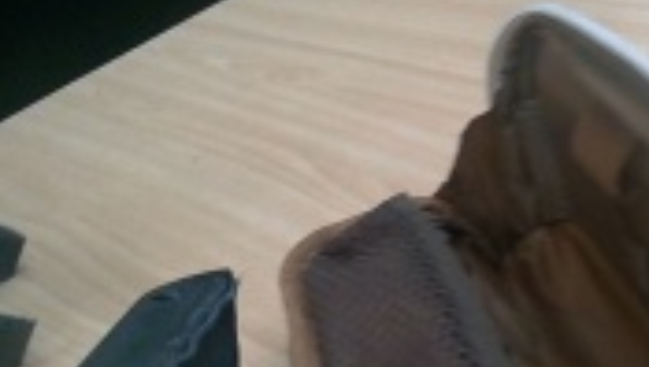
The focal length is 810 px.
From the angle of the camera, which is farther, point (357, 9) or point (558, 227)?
point (357, 9)

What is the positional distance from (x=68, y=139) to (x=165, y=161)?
0.295 ft

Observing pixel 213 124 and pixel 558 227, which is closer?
pixel 558 227

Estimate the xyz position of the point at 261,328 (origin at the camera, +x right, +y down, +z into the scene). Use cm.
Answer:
(-2.4, 5.8, 31.9)

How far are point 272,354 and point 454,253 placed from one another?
97 millimetres

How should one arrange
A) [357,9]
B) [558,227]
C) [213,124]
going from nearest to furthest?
[558,227] < [213,124] < [357,9]

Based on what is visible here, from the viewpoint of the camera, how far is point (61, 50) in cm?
86.7

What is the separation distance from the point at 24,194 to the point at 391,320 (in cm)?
30.6

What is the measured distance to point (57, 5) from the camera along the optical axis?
2.852 feet

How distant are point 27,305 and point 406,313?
0.216 meters

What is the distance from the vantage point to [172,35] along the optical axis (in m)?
0.625

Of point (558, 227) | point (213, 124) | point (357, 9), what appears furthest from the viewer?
point (357, 9)

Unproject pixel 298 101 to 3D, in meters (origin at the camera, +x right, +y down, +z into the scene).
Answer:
(-0.013, -0.046, 0.482)

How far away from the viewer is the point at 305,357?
0.240m

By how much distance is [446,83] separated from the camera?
0.454 metres

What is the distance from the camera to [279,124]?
46.4 centimetres

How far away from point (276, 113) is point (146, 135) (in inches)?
3.14

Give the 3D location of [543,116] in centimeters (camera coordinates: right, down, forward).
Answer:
(7.2, -2.2, 26.1)

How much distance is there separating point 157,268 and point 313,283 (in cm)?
13.1

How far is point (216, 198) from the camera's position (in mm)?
412

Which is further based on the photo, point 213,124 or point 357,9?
point 357,9

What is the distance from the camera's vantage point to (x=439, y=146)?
15.75 inches

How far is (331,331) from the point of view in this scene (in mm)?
242
